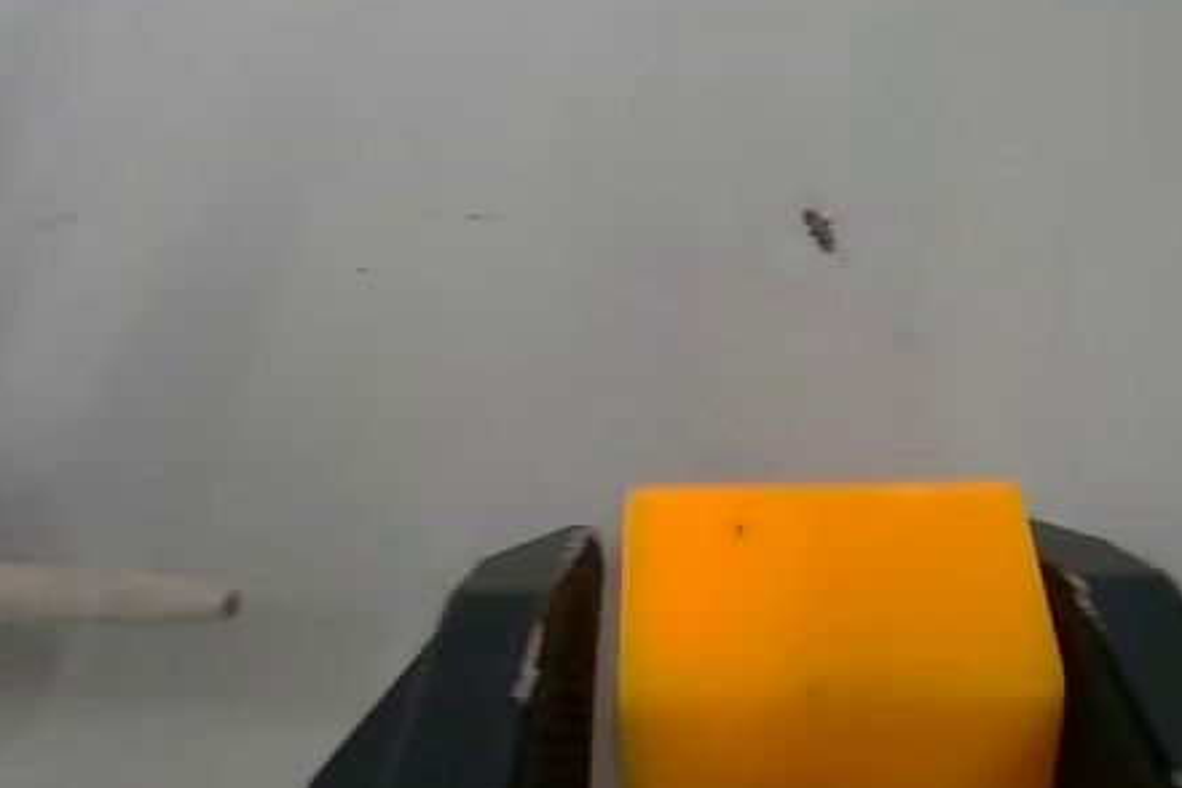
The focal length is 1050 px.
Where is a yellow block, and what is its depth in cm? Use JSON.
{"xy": [840, 674], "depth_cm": 7.2}
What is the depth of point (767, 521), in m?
0.082
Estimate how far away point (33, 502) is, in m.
0.119
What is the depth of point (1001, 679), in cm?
7.2
